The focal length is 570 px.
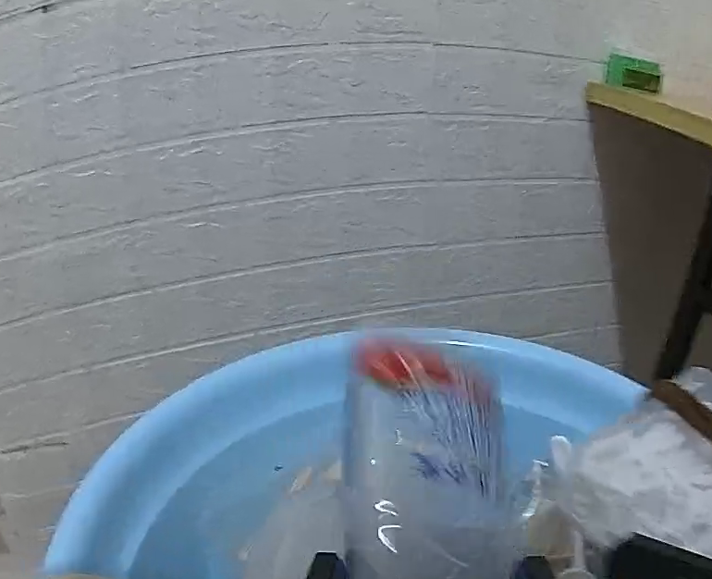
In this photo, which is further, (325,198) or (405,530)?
(325,198)

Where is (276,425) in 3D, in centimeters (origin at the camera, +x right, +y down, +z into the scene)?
(-3.6, 5.9, 24.4)

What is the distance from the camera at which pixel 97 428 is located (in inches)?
24.73

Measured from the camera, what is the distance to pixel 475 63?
1.871 feet

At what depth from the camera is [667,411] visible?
0.150m

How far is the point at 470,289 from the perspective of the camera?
698 millimetres

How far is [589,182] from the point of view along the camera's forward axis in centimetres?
67.2

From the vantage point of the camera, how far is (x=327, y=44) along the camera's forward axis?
0.526 m

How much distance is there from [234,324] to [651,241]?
1.900 feet

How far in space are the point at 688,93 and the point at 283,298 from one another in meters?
0.589

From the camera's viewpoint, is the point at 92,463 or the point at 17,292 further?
the point at 92,463

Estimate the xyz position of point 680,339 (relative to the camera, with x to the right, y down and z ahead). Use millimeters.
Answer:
(437, 51, 681)

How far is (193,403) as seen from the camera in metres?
0.225

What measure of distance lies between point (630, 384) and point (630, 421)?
90mm

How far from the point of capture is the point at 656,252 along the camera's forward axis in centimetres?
75.2

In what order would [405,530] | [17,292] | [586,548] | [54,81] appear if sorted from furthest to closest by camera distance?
[17,292] → [54,81] → [586,548] → [405,530]

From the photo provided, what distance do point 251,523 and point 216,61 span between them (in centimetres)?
43.3

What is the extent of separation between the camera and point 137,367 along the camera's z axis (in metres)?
0.613

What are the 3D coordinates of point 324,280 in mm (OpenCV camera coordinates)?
(-36, -10, 637)

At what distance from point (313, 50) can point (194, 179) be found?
169 mm

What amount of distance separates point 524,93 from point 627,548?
0.575 metres

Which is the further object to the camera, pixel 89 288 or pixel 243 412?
pixel 89 288

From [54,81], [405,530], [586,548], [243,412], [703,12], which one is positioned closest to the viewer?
[405,530]
